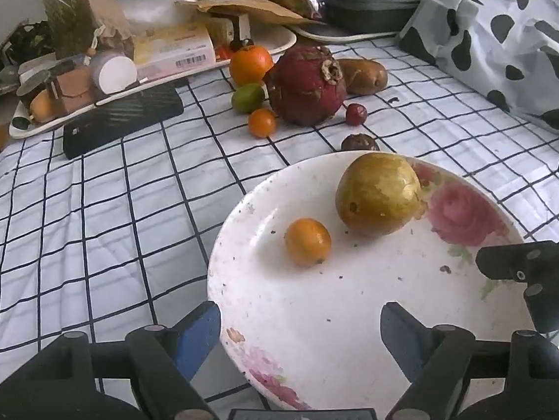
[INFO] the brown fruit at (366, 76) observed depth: 372 mm
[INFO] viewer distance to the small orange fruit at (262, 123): 336 mm
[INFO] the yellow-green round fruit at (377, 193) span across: 58 mm
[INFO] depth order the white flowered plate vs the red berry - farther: the red berry
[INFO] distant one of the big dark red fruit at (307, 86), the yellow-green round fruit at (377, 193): the big dark red fruit
